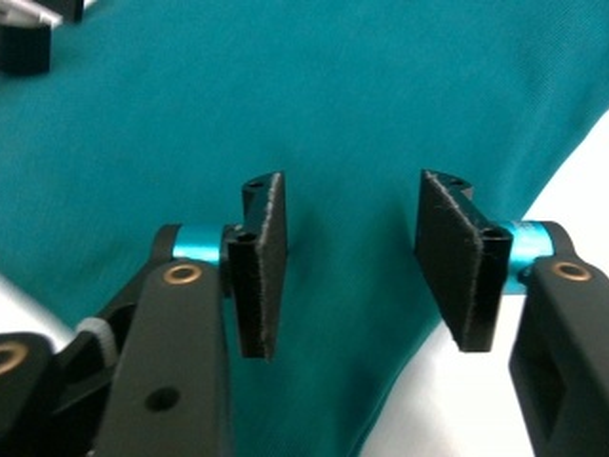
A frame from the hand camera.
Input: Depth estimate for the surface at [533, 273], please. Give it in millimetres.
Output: 71 millimetres.
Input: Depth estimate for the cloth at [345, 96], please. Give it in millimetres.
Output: 156 millimetres.
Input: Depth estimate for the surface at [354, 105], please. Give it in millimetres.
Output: 154 millimetres.
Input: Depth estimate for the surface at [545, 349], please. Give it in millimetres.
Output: 68 millimetres.
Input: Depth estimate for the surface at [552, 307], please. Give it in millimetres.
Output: 62 millimetres.
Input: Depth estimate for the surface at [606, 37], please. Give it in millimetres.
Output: 152 millimetres.
